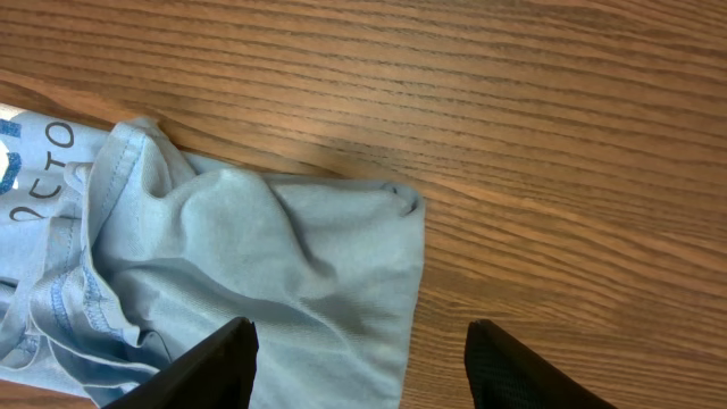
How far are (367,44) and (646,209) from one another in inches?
7.98

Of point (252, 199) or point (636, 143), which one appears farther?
point (636, 143)

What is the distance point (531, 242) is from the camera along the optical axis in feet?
0.75

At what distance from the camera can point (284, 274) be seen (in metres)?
0.18

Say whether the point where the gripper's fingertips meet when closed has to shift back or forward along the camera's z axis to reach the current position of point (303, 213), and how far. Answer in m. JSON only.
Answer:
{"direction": "forward", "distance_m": 0.088}

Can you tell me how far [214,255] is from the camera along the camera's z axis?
0.18 m

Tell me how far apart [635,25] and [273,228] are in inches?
9.57

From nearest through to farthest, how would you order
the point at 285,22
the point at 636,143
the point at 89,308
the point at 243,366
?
the point at 243,366, the point at 89,308, the point at 285,22, the point at 636,143

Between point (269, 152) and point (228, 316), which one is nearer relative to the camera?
point (228, 316)

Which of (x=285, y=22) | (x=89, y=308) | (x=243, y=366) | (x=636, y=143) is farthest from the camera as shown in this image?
(x=636, y=143)

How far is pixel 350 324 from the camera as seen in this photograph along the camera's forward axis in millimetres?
193

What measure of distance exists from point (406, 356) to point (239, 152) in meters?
0.15

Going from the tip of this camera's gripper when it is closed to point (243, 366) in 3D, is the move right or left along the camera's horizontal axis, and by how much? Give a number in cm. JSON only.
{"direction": "left", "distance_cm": 2.7}

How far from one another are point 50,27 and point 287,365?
0.22 m

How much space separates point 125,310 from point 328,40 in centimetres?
17.8

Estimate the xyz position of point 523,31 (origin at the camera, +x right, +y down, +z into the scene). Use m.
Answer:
(0.096, -0.101, 0.215)

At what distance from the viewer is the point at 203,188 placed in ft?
0.56

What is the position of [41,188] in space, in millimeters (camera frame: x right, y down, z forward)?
(-170, -8, 195)

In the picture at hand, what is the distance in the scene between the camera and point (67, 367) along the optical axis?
0.591ft

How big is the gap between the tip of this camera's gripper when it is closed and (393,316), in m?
0.11

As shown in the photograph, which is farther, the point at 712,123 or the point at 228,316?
the point at 712,123

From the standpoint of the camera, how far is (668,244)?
235mm

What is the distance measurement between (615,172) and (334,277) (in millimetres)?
185

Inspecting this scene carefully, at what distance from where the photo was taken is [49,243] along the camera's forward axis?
6.99 inches

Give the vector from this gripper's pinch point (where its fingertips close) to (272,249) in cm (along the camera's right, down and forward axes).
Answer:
(-4.3, -1.2, 8.6)

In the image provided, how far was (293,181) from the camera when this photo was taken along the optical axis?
20.9cm

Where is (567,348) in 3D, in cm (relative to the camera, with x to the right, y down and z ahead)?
(13.5, 9.5, 23.8)
